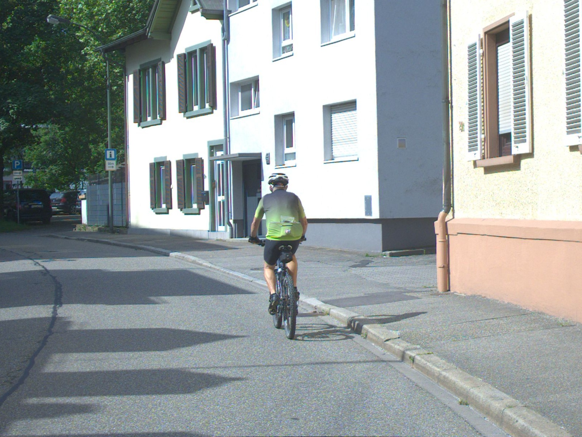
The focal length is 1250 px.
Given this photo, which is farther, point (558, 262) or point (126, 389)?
point (558, 262)

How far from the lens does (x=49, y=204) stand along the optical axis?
59.3 m

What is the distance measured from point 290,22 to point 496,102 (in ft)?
60.5

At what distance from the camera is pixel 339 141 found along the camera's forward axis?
30.2 meters

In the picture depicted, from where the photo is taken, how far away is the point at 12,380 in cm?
1049

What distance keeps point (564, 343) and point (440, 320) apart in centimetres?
253

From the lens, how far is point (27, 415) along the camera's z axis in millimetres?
8748

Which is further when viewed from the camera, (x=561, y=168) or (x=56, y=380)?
(x=561, y=168)

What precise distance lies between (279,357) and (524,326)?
2512 mm

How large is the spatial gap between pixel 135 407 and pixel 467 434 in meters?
2.49

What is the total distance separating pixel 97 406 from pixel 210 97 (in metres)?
29.5

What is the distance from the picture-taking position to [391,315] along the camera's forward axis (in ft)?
48.0

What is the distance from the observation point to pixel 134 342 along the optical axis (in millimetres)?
13140

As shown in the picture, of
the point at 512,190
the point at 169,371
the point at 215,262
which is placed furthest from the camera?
the point at 215,262

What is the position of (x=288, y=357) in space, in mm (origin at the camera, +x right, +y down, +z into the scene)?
(-24, 1311, 11842)

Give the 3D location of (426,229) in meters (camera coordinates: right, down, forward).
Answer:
(3.06, 0.24, 28.07)

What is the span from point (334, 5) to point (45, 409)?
73.5ft

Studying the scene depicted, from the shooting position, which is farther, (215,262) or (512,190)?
(215,262)

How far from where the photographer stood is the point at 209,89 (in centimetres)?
3814

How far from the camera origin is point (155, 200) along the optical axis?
1702 inches

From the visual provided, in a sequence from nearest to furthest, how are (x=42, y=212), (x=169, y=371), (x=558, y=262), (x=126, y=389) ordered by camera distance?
(x=126, y=389) → (x=169, y=371) → (x=558, y=262) → (x=42, y=212)

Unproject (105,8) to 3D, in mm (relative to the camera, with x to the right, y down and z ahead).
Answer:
(-7954, -8908, 53450)

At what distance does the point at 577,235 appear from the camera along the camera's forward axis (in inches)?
477
